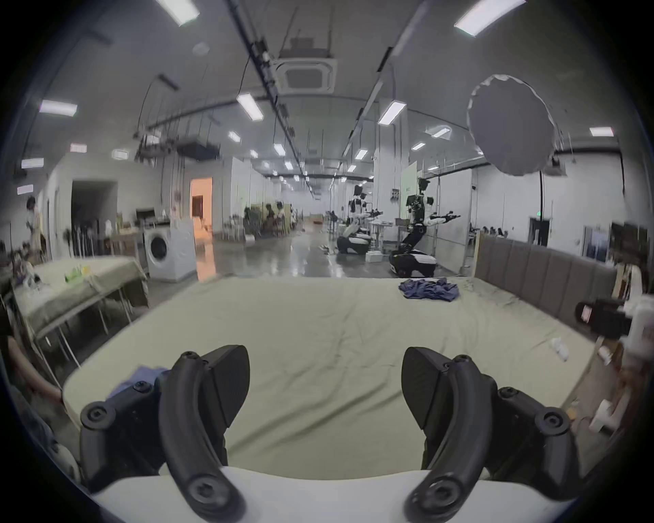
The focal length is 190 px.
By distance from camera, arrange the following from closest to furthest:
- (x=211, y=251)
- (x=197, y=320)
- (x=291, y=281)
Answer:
(x=197, y=320), (x=291, y=281), (x=211, y=251)

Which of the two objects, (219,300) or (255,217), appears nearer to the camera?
(219,300)

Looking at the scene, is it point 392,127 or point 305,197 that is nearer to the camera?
point 392,127

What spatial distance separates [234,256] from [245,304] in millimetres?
3697

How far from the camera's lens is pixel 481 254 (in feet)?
3.866

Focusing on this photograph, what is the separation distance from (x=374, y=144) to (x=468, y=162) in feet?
16.311

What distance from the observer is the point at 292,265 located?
349.2 centimetres

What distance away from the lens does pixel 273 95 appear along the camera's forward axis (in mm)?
3390

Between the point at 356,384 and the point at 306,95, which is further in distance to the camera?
the point at 306,95

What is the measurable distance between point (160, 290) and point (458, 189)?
463.3cm

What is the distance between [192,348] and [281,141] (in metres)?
8.370

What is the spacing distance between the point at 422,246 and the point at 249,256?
390.2cm

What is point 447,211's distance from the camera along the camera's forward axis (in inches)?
118.33

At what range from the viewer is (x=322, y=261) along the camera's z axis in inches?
148.88

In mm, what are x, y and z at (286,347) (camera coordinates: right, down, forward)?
(-117, 251, 527)

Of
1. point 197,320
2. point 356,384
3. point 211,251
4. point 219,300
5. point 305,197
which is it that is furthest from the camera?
point 305,197

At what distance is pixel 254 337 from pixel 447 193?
372.9cm

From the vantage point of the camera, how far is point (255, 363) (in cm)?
44.5

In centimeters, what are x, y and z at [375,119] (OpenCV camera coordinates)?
(182.6, -532.4, 579.3)

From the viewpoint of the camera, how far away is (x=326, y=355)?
19.62 inches

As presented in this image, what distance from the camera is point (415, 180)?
3520mm

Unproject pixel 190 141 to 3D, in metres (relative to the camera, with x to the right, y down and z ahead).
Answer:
(-4.360, -3.896, 4.386)

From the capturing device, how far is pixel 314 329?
62.9cm
